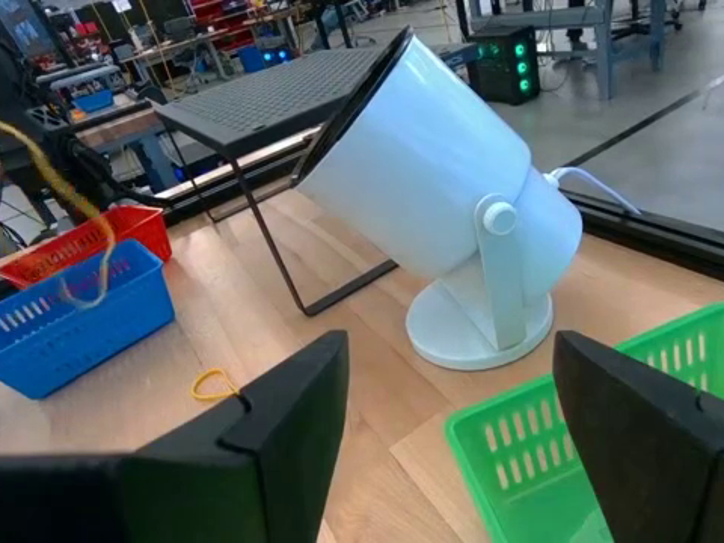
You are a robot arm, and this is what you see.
Q1. How far should you strafe to line up with the blue basket seen at column 67, row 326? Give it in millimetres.
A1. 288 millimetres to the left

Q2. How far is the blue basket seen at column 67, row 326 in front of your fingers, counting only the direction they point? Give it in millimetres.
A2. 252 millimetres

